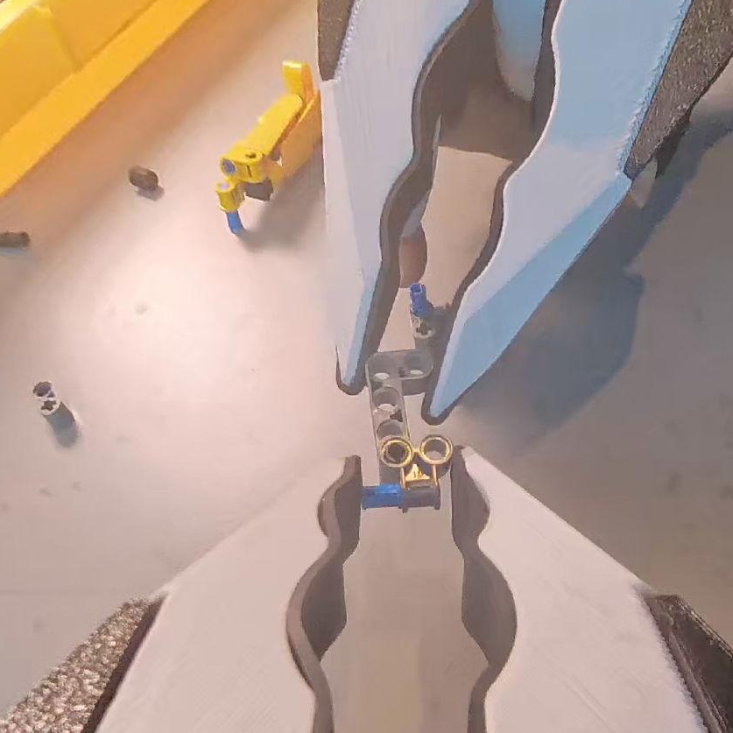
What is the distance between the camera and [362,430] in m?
0.213

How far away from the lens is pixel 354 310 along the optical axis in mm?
164

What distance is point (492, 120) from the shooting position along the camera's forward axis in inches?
8.74

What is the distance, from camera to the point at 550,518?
0.364ft

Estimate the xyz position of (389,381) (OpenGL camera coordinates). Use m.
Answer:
(0.006, -0.005, -0.160)

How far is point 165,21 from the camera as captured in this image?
36.9 cm

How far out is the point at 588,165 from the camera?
0.157m

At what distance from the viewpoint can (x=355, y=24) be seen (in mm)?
171

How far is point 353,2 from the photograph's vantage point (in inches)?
6.76

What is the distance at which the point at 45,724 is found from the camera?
7.2cm
